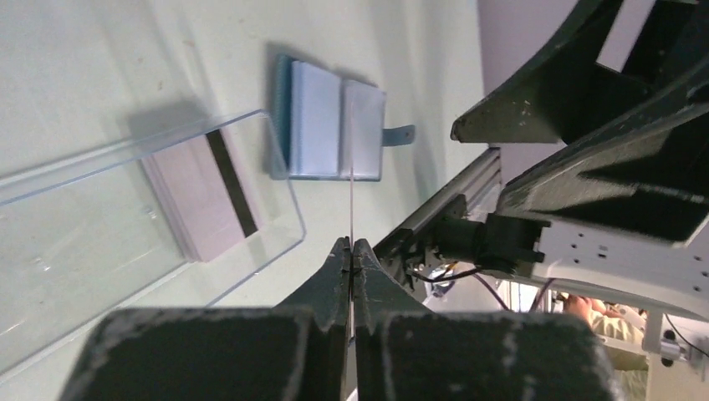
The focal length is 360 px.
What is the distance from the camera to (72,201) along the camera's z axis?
0.649 ft

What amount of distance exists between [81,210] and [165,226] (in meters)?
0.048

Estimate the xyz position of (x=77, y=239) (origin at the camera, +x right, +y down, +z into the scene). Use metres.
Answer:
(-0.158, 0.022, 0.201)

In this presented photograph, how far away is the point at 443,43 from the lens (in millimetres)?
539

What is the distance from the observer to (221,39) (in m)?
0.261

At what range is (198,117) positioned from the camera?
25.2 centimetres

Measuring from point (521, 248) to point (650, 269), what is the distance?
0.426ft

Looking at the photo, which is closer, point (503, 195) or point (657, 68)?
point (503, 195)

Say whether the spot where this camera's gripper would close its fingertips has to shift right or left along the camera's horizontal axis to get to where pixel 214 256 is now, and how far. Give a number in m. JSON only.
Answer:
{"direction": "left", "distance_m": 0.098}

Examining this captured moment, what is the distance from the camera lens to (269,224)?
0.307 m

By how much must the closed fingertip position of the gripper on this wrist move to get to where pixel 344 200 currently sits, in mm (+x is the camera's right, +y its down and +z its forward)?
(-11, -19, 235)

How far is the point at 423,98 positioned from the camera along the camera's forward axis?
502 millimetres

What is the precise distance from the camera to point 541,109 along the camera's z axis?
21.5 centimetres

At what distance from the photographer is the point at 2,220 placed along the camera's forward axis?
0.177m

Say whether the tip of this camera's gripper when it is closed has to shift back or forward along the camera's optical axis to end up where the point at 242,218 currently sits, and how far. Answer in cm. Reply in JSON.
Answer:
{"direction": "forward", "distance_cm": 11.9}

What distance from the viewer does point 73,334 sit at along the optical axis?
0.203 meters

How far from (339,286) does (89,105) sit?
19.7 centimetres

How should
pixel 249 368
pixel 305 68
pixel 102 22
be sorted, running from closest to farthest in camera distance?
pixel 249 368 → pixel 102 22 → pixel 305 68

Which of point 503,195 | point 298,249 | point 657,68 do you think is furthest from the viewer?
point 298,249

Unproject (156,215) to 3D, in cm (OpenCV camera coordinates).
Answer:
(-13.1, 1.0, 23.4)

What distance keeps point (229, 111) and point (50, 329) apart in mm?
173

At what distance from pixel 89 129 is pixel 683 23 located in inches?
12.37

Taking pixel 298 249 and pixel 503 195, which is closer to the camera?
pixel 503 195

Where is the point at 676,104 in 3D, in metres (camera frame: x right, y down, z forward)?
(0.116, -0.035, 0.129)

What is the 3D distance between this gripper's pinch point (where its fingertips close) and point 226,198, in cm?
14.3

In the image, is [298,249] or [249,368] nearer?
[249,368]

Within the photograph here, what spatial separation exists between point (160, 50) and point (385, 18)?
272 millimetres
